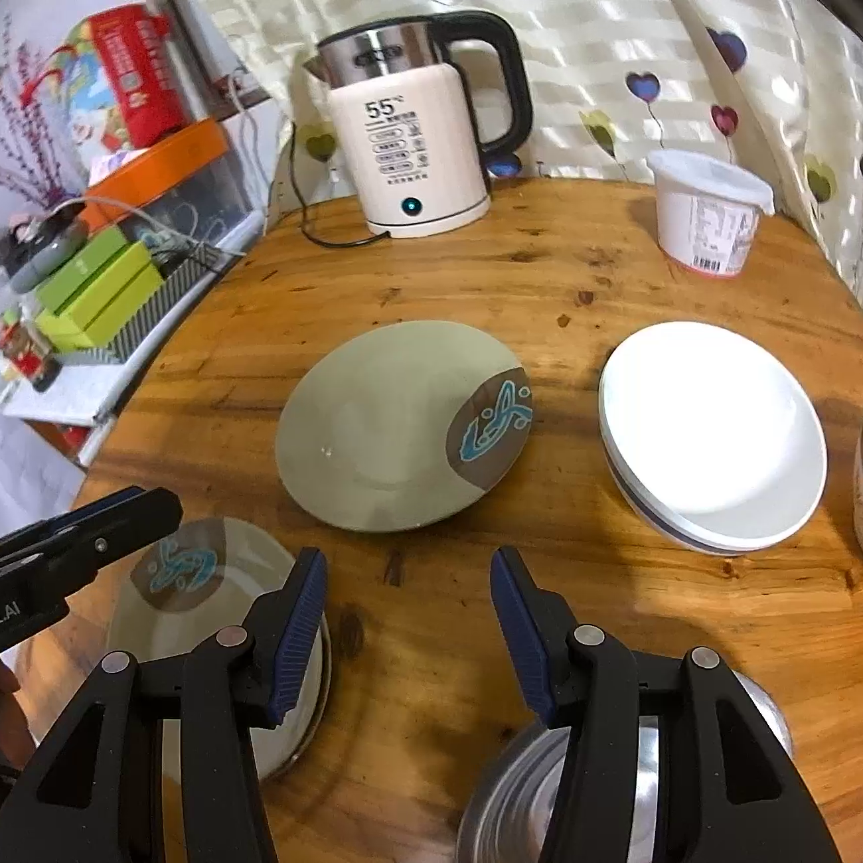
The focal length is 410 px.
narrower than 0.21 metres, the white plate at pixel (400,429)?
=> Yes.
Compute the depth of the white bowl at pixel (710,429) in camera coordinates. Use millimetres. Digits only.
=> 156
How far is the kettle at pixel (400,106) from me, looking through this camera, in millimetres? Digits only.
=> 265
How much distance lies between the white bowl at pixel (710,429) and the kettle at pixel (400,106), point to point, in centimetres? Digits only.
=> 34.8
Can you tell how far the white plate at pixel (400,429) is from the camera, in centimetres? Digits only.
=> 23.3
